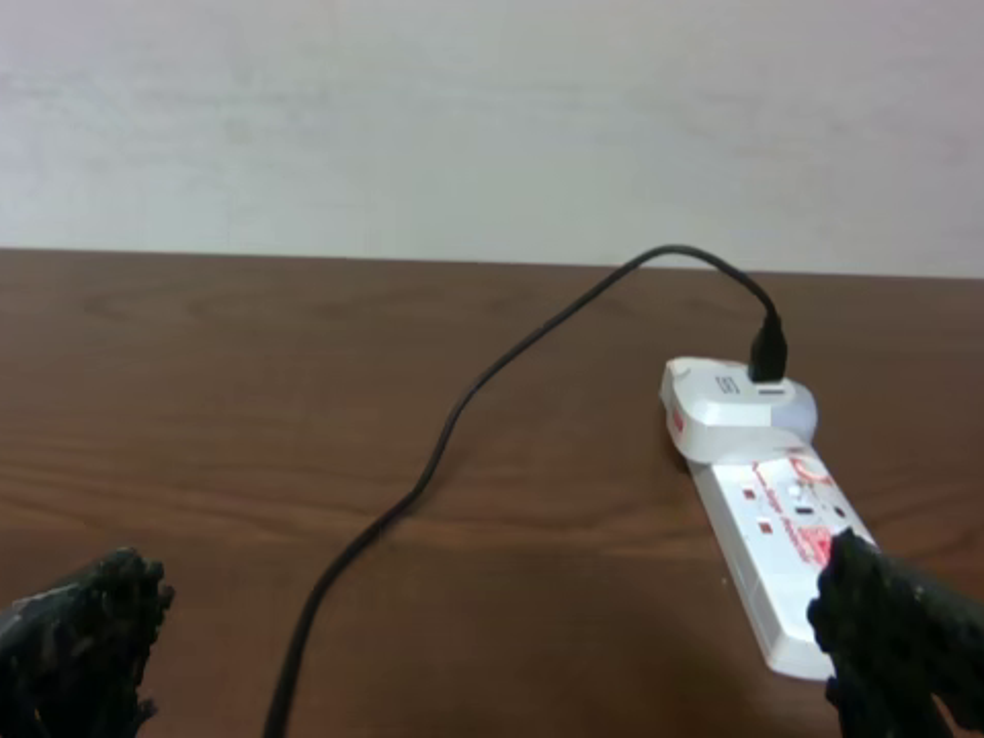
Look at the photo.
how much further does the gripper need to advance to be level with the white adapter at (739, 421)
Around 215 mm forward.
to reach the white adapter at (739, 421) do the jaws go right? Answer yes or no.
yes
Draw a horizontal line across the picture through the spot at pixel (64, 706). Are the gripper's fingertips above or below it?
In the picture, the gripper's fingertips are above the spot at pixel (64, 706).
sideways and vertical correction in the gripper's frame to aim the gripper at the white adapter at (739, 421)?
The gripper should go 130 mm right and 89 mm down.
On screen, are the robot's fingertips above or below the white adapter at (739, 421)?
In the picture, the robot's fingertips are below the white adapter at (739, 421).
